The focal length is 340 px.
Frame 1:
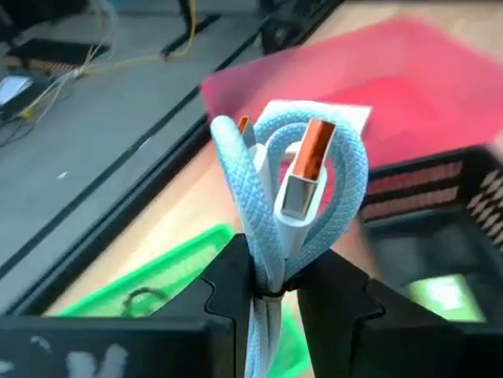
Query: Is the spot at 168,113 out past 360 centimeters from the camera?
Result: no
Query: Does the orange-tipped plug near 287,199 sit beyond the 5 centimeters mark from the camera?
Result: yes
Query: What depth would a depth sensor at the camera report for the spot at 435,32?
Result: Roughly 36 centimeters from the viewpoint.
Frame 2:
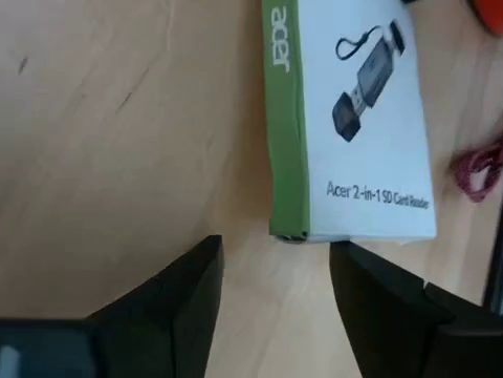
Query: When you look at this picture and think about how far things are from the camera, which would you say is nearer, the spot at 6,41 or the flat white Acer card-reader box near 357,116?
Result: The closer one is the spot at 6,41.
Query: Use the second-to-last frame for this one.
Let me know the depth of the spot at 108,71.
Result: It's roughly 282 centimeters from the lens.
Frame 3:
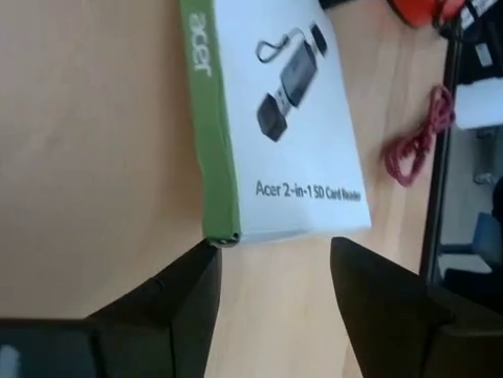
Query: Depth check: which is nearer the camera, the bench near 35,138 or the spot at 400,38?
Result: the bench near 35,138
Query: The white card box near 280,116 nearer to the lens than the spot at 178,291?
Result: no
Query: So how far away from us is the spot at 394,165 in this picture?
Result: It's 23 centimeters away.
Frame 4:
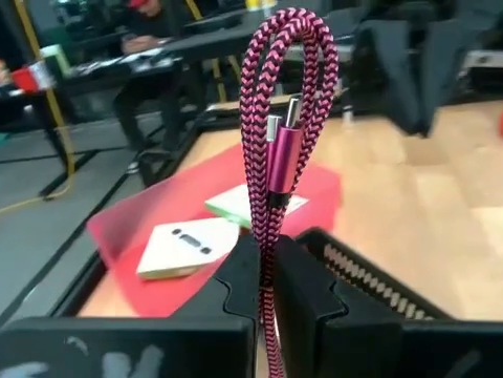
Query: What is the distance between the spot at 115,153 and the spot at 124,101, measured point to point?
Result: Close to 77 centimeters.
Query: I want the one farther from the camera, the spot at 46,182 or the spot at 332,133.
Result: Probably the spot at 46,182.
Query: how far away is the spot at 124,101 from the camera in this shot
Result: The spot at 124,101 sits about 246 centimeters away.
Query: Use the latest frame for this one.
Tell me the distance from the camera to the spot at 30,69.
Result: 209 centimeters, roughly.
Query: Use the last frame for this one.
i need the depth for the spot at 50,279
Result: About 178 centimeters.
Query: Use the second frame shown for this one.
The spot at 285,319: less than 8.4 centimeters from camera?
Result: no
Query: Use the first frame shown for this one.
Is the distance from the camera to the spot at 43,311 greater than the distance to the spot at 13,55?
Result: no
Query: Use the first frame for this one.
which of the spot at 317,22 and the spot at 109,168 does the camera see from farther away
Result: The spot at 109,168.
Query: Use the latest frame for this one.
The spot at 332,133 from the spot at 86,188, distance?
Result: It's about 247 centimeters.
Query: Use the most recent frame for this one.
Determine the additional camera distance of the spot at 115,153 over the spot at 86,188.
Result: Something like 46 centimeters.
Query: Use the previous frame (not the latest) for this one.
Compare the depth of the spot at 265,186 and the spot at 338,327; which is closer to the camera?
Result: Going with the spot at 265,186.
